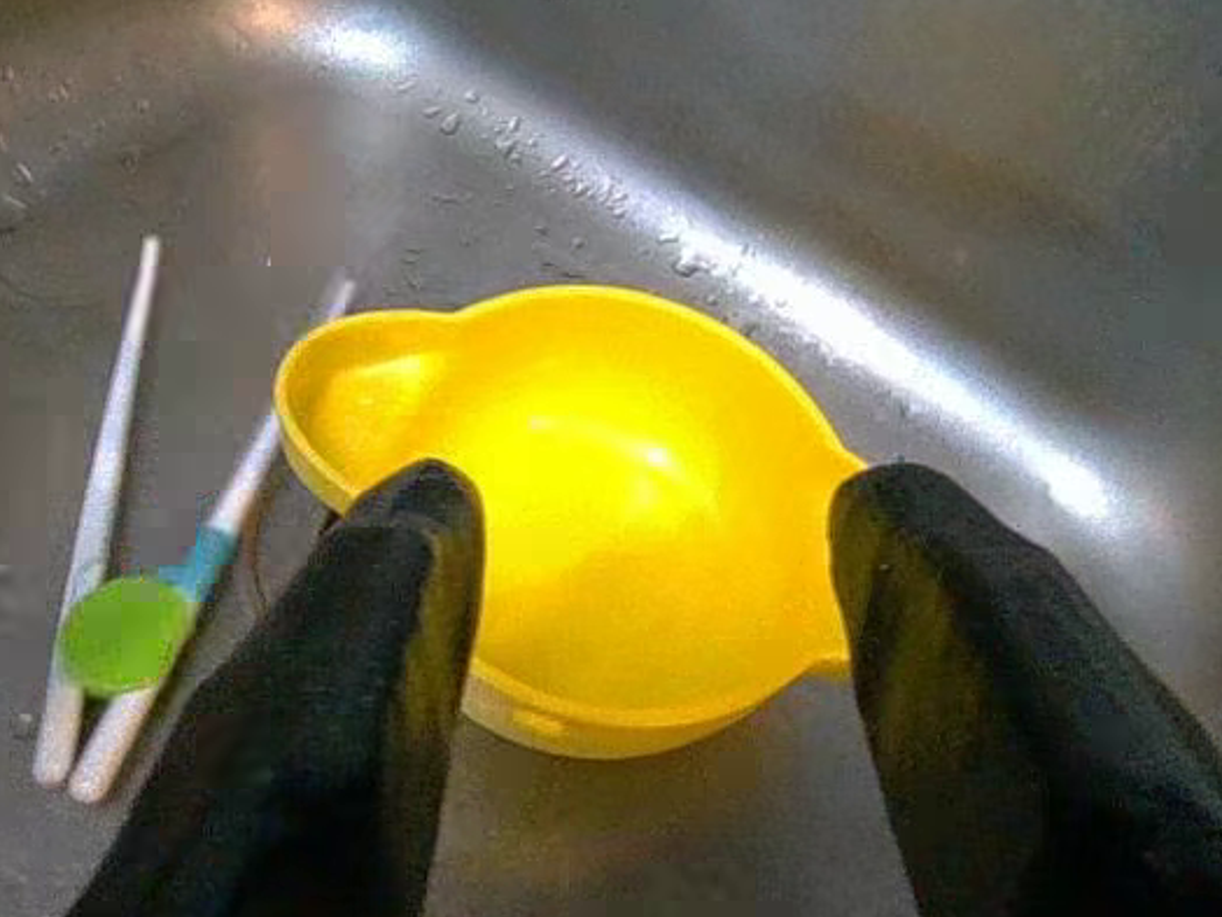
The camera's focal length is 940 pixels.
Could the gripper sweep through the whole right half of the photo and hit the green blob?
no
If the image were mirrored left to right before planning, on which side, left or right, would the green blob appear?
right
